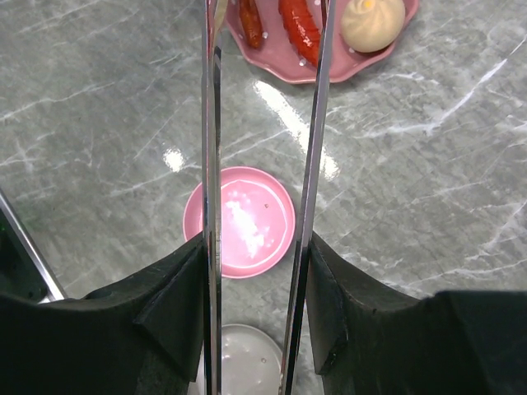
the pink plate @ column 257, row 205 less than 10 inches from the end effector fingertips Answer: Yes
